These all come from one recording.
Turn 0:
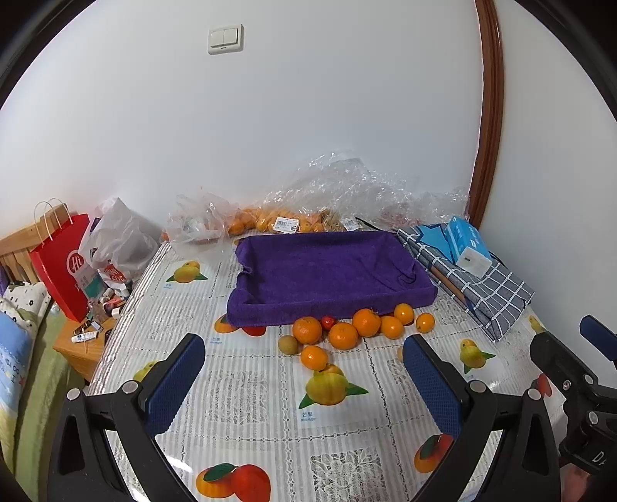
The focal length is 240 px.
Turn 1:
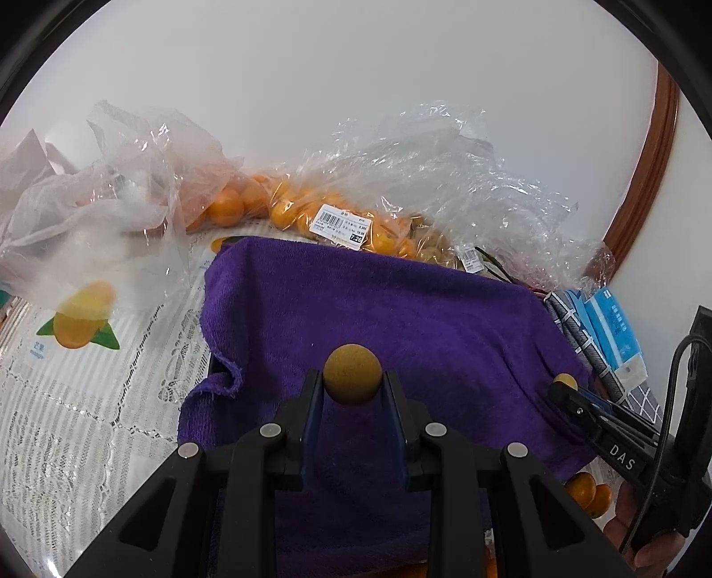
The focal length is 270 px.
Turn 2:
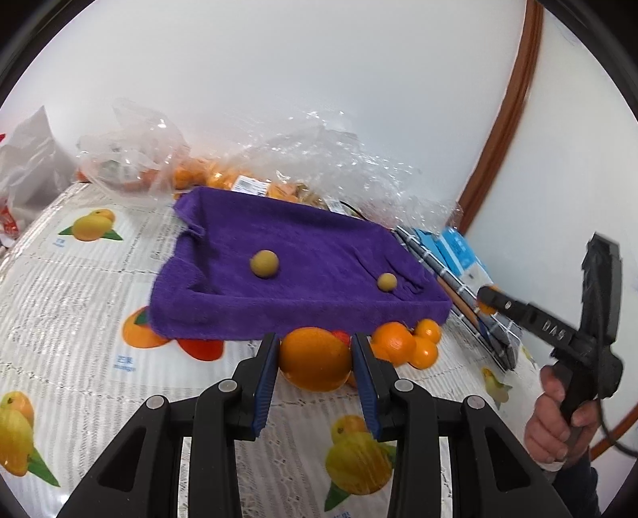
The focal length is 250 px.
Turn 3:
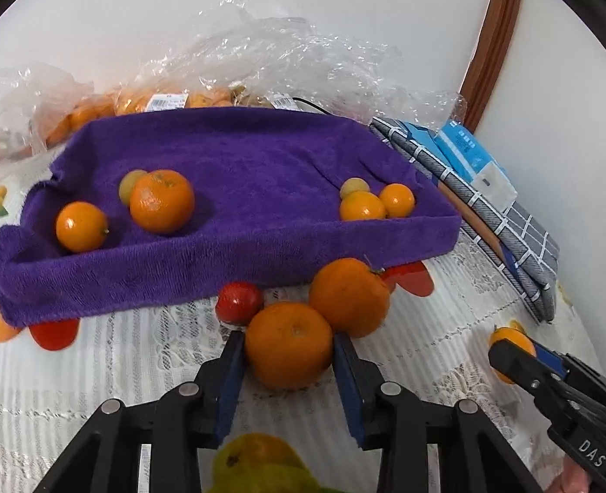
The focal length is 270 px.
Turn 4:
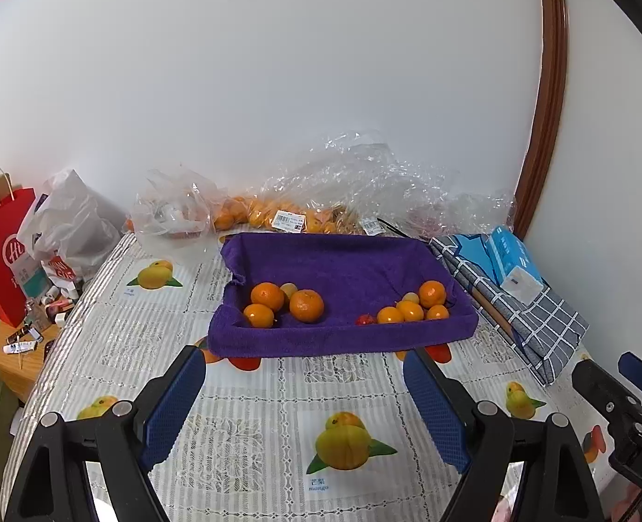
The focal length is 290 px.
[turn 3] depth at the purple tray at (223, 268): 5 inches
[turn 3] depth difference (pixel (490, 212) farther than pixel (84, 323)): 5 inches
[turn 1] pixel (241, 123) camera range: 11 inches
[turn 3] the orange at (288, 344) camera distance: 4 inches
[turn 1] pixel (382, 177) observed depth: 12 inches
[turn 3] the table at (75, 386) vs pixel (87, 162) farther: Pixel (87, 162)
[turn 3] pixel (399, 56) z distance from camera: 16 inches
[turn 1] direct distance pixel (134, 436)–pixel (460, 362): 9 inches
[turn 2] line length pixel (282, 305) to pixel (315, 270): 5 inches
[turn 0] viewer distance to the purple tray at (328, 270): 18 inches
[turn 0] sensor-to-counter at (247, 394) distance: 10 inches
